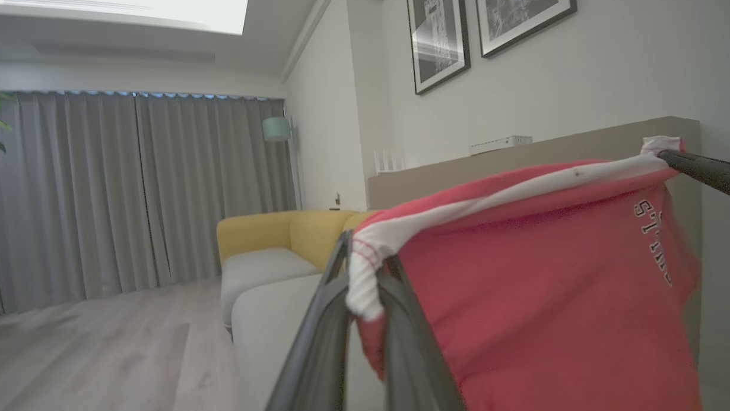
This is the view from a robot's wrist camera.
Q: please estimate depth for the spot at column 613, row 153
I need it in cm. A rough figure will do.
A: The depth is 76 centimetres.
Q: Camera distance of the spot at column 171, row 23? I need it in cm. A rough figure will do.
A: Roughly 242 centimetres.
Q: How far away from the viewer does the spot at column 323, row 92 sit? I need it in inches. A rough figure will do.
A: Depth: 99 inches.
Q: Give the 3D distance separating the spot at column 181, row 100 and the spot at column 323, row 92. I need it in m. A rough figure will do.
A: Just about 1.81 metres.
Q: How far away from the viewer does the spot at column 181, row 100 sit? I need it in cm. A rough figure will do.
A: Roughly 320 centimetres from the viewpoint.
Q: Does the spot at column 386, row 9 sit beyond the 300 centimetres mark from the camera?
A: No.
